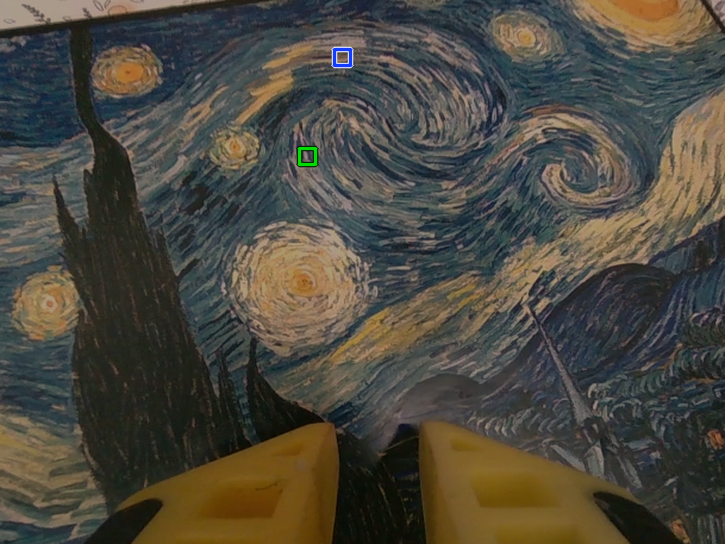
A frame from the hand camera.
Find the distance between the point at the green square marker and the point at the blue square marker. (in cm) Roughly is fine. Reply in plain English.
Just about 4 centimeters.
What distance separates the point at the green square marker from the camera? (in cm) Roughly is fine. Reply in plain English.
Close to 12 centimeters.
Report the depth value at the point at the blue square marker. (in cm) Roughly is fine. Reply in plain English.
Maybe 13 centimeters.
